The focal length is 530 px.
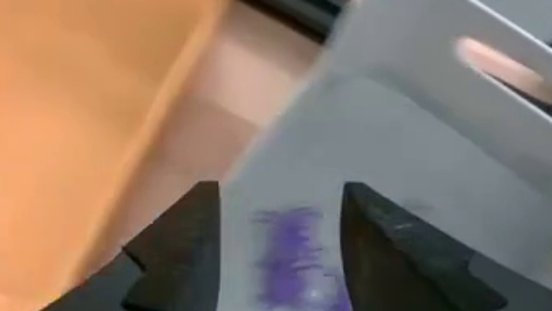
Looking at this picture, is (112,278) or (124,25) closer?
(112,278)

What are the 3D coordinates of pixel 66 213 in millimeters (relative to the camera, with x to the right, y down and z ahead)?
(-94, 26, 235)

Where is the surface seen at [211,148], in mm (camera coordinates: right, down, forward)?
(-31, -3, 251)

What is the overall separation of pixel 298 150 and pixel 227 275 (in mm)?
64

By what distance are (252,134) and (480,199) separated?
0.355 feet

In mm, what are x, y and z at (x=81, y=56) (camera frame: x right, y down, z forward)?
(-95, -48, 252)

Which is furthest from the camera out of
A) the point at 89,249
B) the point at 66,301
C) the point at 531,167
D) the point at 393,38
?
the point at 531,167

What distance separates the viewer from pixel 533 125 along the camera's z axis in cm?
21.9

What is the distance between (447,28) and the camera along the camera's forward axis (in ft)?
0.665

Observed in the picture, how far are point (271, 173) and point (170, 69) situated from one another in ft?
0.226

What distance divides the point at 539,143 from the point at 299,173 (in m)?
0.100

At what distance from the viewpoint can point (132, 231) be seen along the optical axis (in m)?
0.240

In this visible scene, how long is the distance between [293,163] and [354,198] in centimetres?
14.9

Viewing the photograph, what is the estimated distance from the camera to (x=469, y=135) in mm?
252

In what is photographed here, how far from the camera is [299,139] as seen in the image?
0.821ft

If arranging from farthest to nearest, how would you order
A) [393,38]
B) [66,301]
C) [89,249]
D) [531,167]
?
[531,167], [393,38], [89,249], [66,301]

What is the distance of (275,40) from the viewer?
26.5cm

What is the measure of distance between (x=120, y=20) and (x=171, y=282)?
0.216 meters

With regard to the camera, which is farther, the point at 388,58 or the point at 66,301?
the point at 388,58

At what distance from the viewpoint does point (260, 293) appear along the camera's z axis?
23.3cm

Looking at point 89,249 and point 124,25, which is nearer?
point 89,249

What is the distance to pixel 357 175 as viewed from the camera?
249mm

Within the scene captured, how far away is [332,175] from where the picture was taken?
0.813 feet
